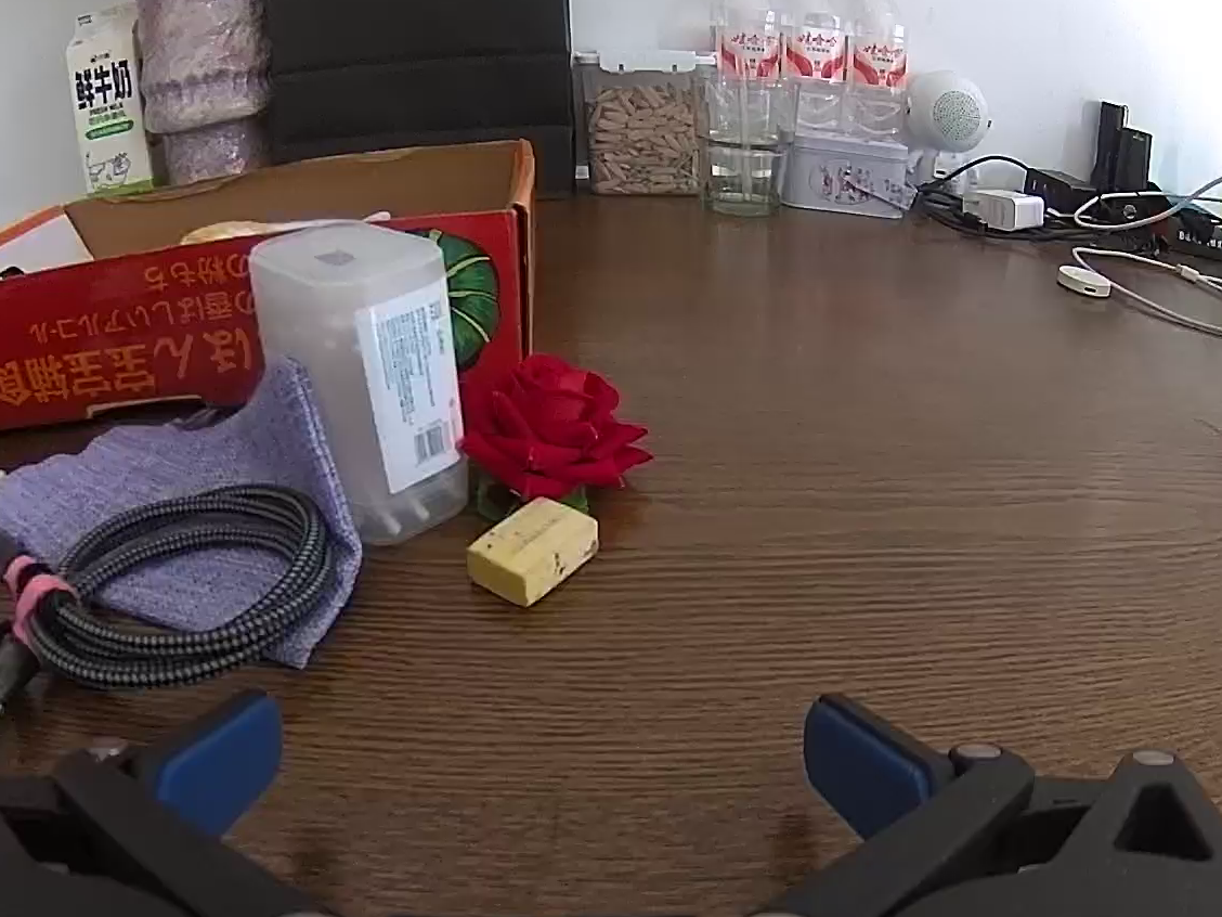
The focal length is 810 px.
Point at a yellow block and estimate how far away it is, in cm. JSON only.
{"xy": [534, 549], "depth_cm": 21.6}
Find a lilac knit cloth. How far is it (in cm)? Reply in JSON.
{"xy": [47, 504], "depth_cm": 23.6}
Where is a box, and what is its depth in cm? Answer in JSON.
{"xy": [77, 313], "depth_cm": 28.3}
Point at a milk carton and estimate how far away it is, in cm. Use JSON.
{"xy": [101, 54], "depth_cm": 59.5}
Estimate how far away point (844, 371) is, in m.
0.336
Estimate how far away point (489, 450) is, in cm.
24.1
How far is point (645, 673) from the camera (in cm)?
19.3
